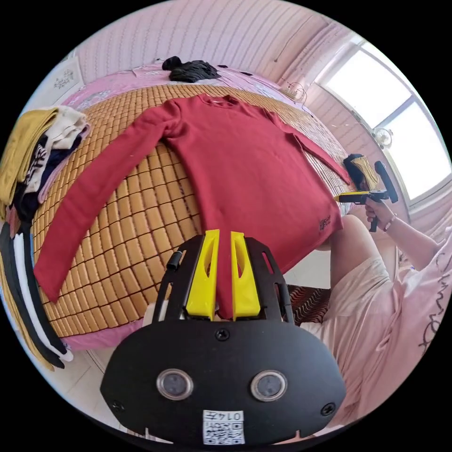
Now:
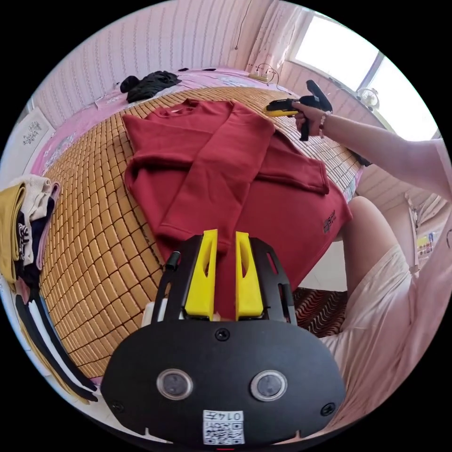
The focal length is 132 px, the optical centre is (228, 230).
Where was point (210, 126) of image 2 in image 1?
[246, 125]
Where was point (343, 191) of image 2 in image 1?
[339, 206]
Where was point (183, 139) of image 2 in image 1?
[223, 127]
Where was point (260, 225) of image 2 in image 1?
[274, 207]
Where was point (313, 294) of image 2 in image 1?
[298, 289]
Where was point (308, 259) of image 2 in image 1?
[304, 246]
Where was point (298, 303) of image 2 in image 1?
hidden
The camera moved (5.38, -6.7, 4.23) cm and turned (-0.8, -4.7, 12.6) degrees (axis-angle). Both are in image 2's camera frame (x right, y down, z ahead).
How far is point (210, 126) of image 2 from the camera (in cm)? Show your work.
In image 1: (246, 125)
Lens distortion: too large to triangulate
Depth ≈ 29.4 cm
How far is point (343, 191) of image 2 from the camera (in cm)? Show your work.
In image 1: (339, 206)
Lens distortion: too large to triangulate
Depth ≈ 31.6 cm
